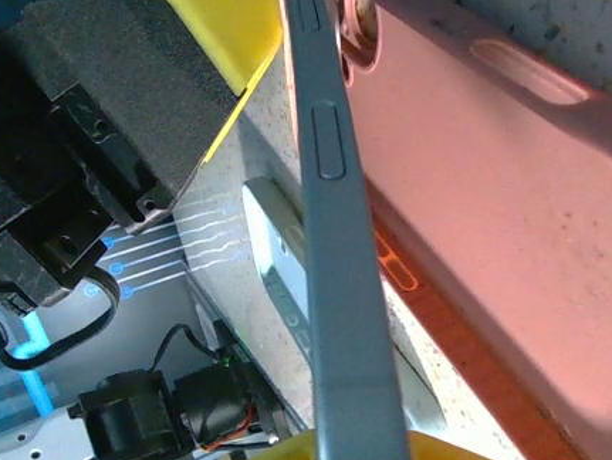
1. between the spot at pixel [288, 422] and the spot at pixel [118, 332] which is further from camera
The spot at pixel [118, 332]
2. Compare the spot at pixel [473, 269] with the spot at pixel [61, 452]: which one is closer to the camera?
The spot at pixel [473, 269]
3. Find the pink phone case and give the pixel.
[550, 220]
